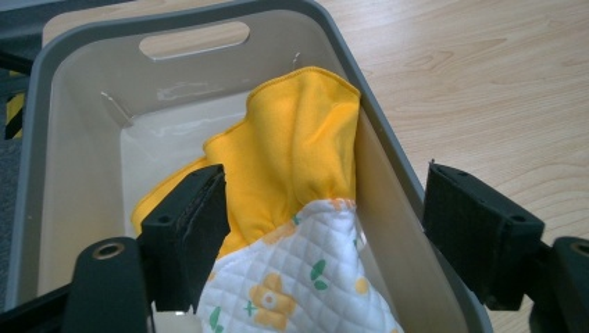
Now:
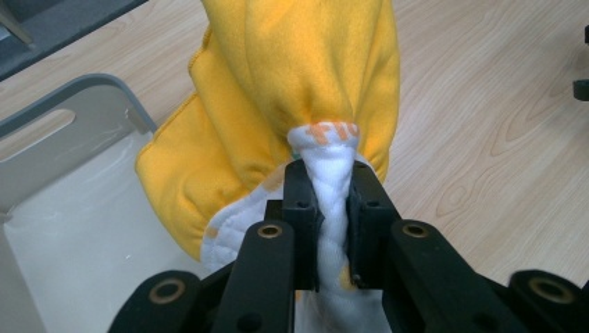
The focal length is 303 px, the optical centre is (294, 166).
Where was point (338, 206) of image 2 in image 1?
moved
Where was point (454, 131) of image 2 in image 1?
out of view
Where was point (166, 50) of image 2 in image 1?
[336, 16]
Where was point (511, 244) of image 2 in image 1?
out of view
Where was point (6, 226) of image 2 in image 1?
[123, 132]
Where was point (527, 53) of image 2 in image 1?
out of view
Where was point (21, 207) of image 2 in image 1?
[144, 117]
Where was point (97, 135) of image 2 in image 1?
[252, 70]
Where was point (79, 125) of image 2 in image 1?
[245, 50]
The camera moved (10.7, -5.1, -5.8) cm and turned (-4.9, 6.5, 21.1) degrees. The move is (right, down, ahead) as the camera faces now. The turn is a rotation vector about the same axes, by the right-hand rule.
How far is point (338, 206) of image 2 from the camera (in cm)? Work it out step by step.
In image 1: it moved, so can't triangulate
Depth by eye ≈ 8.8 cm
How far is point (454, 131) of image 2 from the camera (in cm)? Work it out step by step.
In image 1: out of view, so can't triangulate
Depth by eye ≈ 33.9 cm
